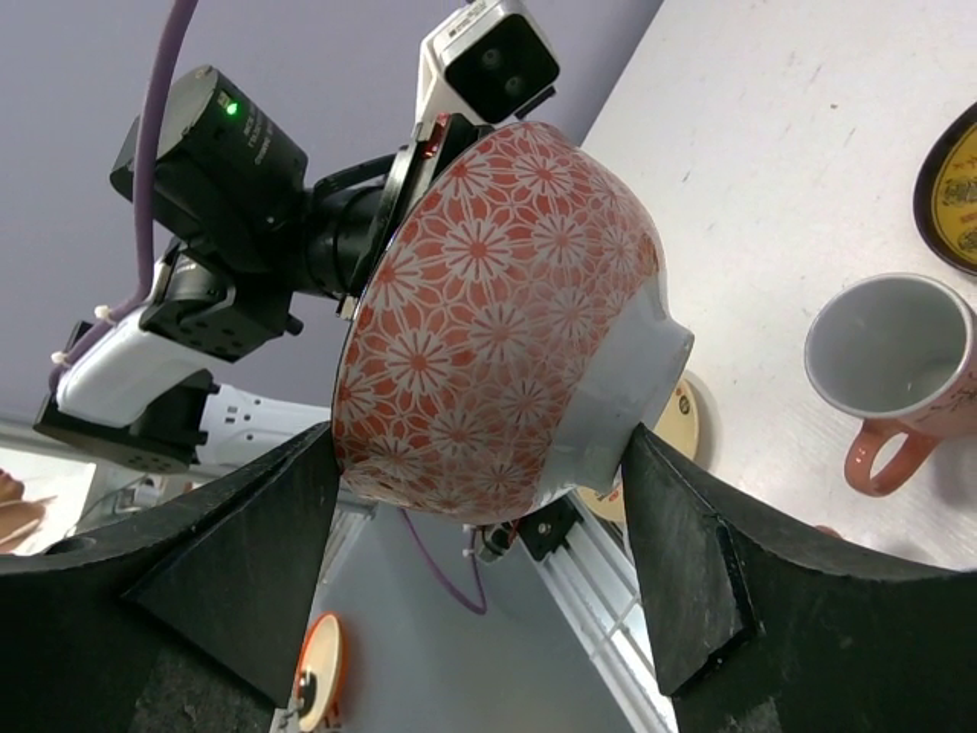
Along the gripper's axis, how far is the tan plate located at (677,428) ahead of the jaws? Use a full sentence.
The forward distance from the fingertips along the gripper's axis to the tan plate located at (677,428) is 21.5 centimetres.
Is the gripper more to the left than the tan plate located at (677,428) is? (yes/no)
Yes
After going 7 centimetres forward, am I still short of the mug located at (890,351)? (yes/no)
Yes
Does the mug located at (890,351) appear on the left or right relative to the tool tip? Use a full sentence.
To bring the tool in line with the mug located at (890,351), nudge it right.
